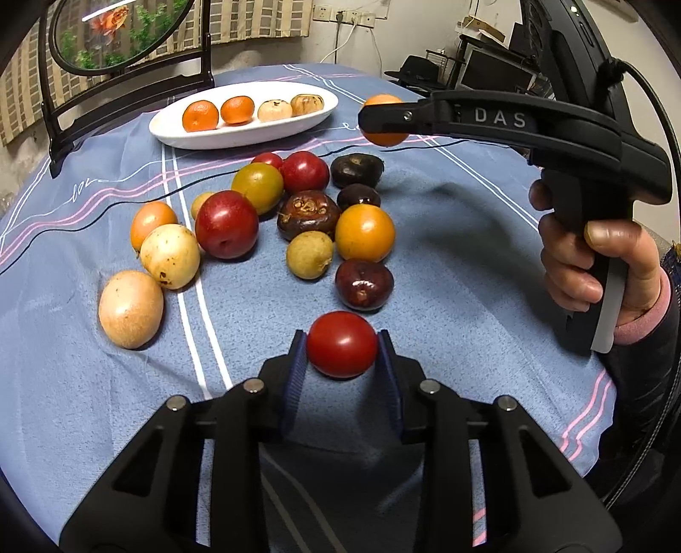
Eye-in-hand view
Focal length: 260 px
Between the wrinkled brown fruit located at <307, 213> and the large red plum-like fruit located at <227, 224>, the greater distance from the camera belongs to the wrinkled brown fruit.
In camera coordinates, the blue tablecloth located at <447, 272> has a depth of 16.8 cm.
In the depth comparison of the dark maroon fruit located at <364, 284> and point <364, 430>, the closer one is point <364, 430>.
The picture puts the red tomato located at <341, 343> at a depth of 10.7 cm.
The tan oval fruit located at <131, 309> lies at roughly 10.1 cm from the camera.
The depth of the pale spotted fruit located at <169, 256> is 12.1 cm.
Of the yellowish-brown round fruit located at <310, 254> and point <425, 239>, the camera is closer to the yellowish-brown round fruit located at <310, 254>.
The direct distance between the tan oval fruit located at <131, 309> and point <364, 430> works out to 13.0 cm.
